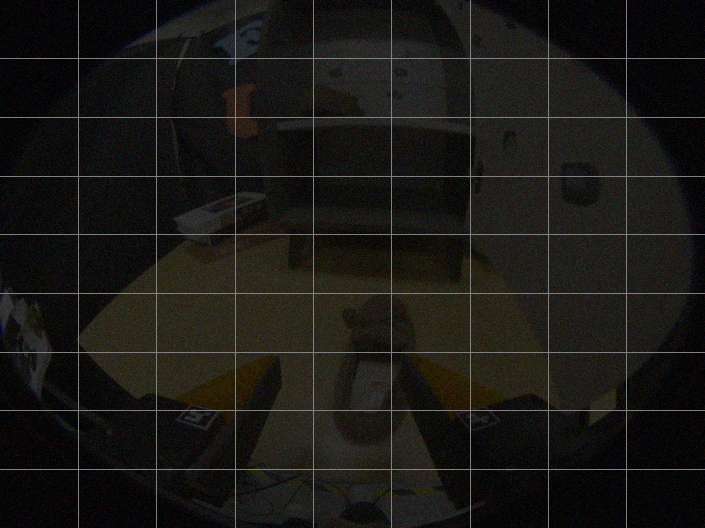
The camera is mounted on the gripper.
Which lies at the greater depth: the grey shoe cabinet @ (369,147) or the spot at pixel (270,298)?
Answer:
The grey shoe cabinet @ (369,147).
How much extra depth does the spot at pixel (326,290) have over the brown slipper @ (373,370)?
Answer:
19.4 cm.
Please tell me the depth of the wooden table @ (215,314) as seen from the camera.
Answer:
36.0 cm.
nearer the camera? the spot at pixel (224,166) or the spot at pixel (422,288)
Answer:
The spot at pixel (422,288).
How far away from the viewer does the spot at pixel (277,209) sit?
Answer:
41.4 cm.
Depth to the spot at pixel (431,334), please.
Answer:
33.3 cm.
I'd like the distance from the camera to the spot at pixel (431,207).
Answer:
48.0 cm.
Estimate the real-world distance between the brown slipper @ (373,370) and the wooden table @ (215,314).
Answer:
29.3 cm.
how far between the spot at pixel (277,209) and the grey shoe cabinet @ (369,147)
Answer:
34.0 cm.
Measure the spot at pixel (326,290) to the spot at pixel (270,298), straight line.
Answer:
10.6 cm.
